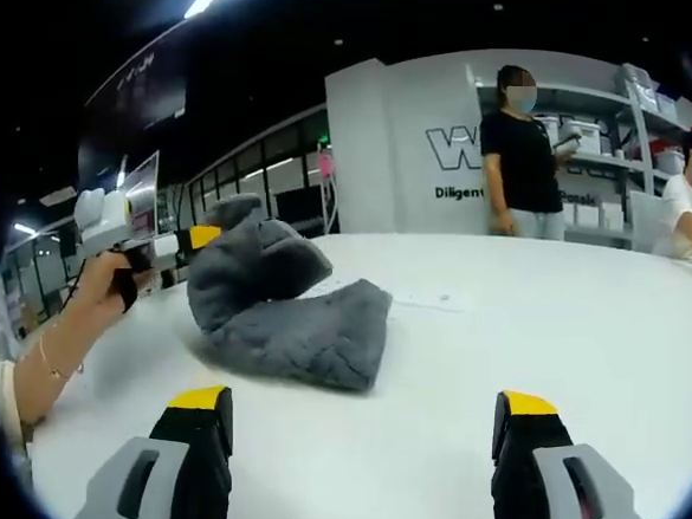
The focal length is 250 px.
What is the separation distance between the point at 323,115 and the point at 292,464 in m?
3.97

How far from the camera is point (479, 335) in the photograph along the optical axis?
239 millimetres

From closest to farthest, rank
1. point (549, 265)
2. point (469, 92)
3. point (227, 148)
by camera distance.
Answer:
1. point (549, 265)
2. point (469, 92)
3. point (227, 148)

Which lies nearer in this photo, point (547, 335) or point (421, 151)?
point (547, 335)

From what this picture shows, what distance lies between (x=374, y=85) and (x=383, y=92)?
13.3 centimetres

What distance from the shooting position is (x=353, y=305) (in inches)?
9.55

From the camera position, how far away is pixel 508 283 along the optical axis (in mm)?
367

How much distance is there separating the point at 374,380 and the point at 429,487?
0.10 metres

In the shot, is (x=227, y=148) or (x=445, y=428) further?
(x=227, y=148)

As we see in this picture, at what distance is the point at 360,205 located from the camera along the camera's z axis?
107.15 inches

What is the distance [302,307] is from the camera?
0.25 metres

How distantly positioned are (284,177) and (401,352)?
4.30 meters

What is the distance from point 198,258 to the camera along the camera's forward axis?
0.812 feet

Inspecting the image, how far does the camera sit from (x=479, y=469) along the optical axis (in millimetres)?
92

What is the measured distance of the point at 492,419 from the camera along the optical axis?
5.05 inches

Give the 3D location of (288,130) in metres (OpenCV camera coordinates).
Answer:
(-0.984, -2.194, 3.771)

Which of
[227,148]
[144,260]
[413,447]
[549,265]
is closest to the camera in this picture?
[413,447]

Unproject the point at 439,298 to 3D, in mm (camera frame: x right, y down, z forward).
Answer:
(137, 56, 347)

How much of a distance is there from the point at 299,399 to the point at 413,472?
0.11m

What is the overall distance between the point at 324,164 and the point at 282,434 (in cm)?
279.9

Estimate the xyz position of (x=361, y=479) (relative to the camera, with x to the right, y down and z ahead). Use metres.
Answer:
(0.008, 0.128, 0.104)

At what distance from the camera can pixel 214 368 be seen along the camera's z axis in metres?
0.23
